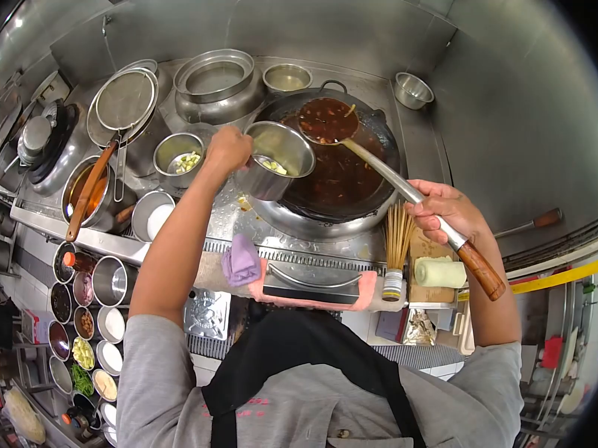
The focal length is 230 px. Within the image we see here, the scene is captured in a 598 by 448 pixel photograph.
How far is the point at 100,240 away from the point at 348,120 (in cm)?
81.7

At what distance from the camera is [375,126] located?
68.0 cm

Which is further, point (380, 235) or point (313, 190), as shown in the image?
point (380, 235)

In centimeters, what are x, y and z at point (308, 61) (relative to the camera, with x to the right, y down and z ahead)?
(6.2, -79.4, 91.9)

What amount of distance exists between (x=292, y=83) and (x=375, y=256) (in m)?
0.751

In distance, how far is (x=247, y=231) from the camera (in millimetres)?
676

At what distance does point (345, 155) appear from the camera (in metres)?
0.630

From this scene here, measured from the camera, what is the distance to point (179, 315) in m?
0.275

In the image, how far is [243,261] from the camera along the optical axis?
531mm

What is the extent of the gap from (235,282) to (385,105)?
36.91 inches

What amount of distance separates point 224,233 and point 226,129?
37.7cm

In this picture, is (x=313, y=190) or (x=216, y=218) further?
(x=216, y=218)

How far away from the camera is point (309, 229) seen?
71.0cm

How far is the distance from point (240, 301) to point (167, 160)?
868mm

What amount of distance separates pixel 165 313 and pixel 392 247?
1.920 ft

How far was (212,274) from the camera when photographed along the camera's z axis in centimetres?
57.0

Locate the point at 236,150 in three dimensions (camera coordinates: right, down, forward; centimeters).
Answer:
(-9.8, -11.6, 34.1)

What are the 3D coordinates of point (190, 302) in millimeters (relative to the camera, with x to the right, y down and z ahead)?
(-489, 359, 915)

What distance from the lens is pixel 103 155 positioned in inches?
17.80

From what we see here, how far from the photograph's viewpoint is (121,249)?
56.7 cm
